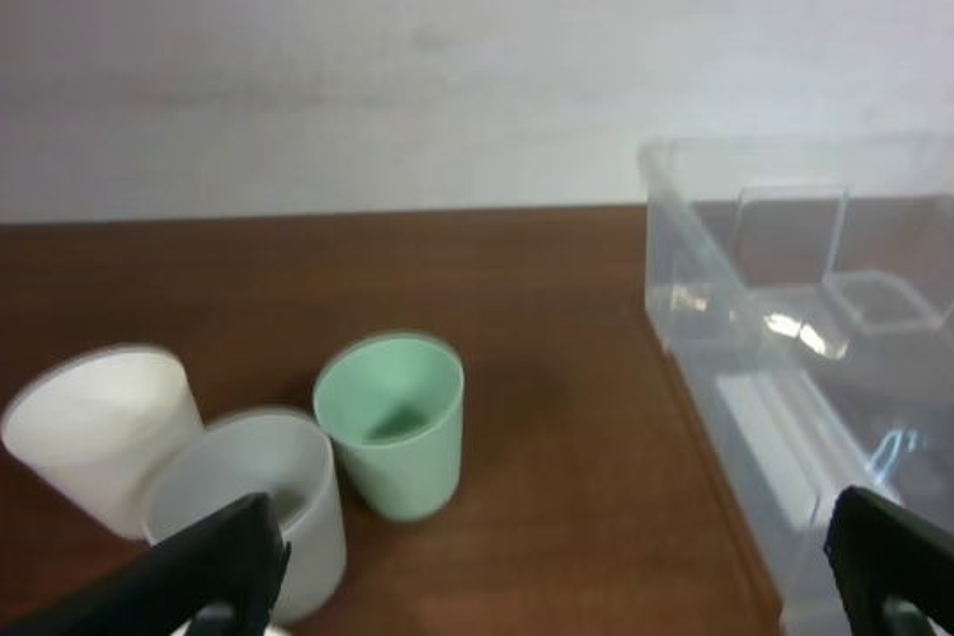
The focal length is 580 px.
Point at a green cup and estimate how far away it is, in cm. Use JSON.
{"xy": [389, 389], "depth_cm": 34.1}
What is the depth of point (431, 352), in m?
0.326
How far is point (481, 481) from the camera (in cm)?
35.6
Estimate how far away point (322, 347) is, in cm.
44.8
